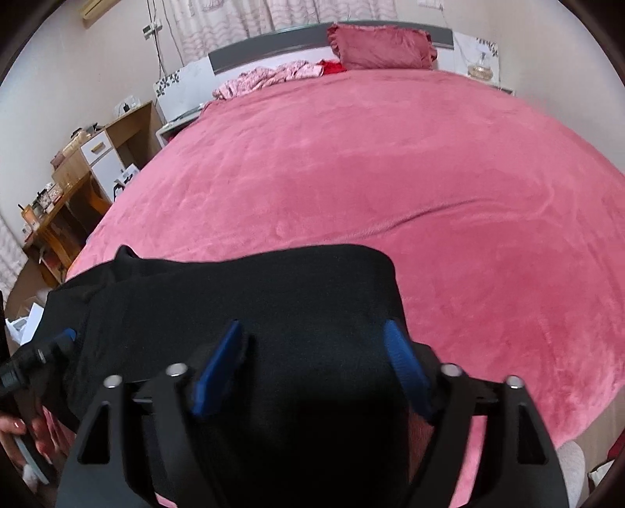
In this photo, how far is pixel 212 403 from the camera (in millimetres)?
61

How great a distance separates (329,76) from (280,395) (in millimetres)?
1339

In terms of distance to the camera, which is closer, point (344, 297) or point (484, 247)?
point (344, 297)

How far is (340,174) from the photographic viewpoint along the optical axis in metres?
0.257

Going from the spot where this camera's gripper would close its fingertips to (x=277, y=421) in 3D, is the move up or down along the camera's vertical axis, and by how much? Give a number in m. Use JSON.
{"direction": "down", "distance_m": 0.032}

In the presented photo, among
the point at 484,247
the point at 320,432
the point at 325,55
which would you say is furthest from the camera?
the point at 325,55

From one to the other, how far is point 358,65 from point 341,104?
1198mm

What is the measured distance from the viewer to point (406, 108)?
37.9 cm

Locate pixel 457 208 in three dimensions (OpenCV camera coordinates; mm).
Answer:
(133, -49, 185)

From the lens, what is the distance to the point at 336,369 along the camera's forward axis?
0.095 metres

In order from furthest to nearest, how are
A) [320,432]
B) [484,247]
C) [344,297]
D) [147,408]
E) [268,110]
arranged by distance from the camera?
1. [268,110]
2. [484,247]
3. [344,297]
4. [320,432]
5. [147,408]

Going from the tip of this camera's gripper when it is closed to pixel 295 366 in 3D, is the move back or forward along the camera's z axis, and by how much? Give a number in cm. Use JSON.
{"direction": "back", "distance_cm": 3.2}

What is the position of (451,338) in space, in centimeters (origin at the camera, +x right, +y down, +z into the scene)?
(8.5, 4.6, 12.2)

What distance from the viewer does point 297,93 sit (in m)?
0.671

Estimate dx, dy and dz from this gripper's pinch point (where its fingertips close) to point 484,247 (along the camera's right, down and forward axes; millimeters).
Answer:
(136, -48, 25)

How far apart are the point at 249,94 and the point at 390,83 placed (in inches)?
28.67

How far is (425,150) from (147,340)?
0.340 metres

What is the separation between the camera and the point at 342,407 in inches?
3.43

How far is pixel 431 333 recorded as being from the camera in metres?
0.127

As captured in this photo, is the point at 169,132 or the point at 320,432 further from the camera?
the point at 169,132

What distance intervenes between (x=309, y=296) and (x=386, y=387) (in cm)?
5.7

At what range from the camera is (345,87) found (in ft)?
2.014

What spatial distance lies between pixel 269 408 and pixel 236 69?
1914 mm

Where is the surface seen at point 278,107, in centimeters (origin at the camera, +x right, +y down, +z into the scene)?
(-8.7, -41.8, 54.8)

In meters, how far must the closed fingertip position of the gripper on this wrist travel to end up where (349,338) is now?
0.031

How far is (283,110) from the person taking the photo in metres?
0.499
